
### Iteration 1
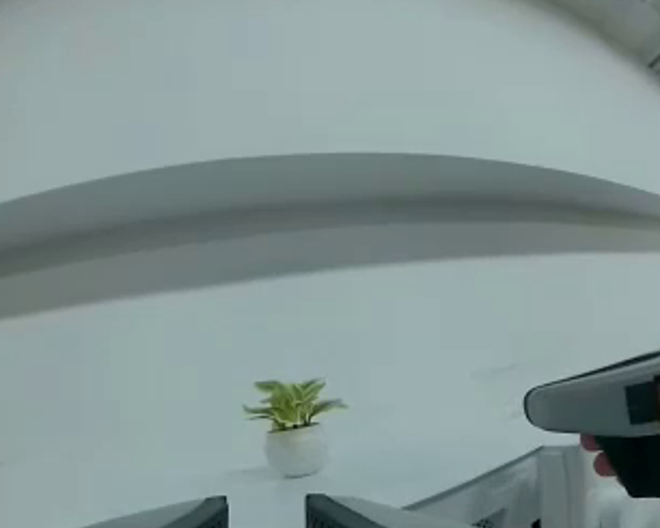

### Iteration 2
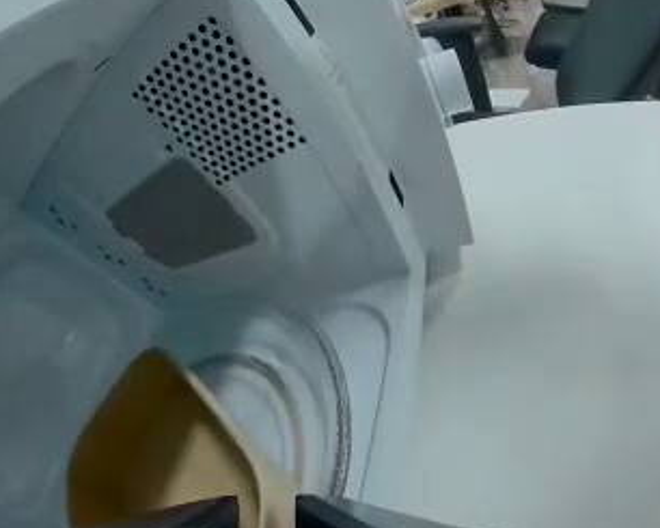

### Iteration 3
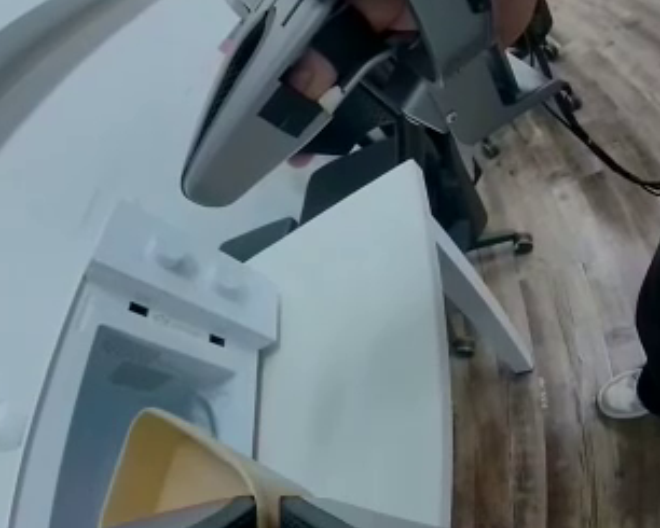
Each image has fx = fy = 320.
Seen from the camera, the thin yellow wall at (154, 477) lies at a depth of 0.17 meters.
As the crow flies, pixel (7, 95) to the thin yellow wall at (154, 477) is 1.01 meters.
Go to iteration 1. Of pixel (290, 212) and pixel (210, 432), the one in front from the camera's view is pixel (210, 432).
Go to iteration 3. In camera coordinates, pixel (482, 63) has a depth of 0.14 meters.
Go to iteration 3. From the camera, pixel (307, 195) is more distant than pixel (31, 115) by 0.57 meters.
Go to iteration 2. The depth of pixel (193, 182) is 0.17 meters.
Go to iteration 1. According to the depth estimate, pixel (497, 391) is 0.65 meters from the camera.
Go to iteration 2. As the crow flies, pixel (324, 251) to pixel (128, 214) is 0.14 meters.
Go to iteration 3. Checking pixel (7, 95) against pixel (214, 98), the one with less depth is pixel (214, 98).
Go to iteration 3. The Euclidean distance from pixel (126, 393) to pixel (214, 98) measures 0.48 meters.
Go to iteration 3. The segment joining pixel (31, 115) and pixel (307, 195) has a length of 0.88 meters.
